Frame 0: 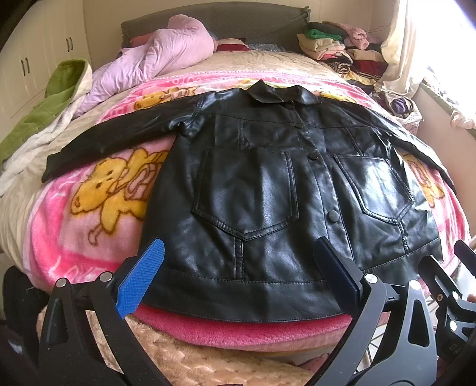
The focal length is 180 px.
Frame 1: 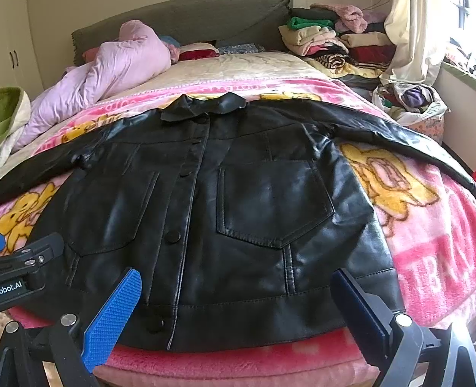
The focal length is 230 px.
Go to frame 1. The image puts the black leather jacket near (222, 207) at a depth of 10.6 inches.
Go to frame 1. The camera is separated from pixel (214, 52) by 62.1 inches.
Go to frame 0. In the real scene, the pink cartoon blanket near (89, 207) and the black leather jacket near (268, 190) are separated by 10.3 inches, point to point.
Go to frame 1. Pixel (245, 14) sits 63.6 inches from the camera.
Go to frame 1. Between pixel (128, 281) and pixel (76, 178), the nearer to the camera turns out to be pixel (128, 281).
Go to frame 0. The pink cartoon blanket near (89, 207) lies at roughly 8.2 inches from the camera.
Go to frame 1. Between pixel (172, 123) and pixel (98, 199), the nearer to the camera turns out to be pixel (98, 199).
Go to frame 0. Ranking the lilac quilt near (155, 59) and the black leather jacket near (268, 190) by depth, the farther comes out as the lilac quilt.
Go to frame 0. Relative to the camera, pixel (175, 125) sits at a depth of 12.5 inches.
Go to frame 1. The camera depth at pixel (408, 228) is 8.9 inches.
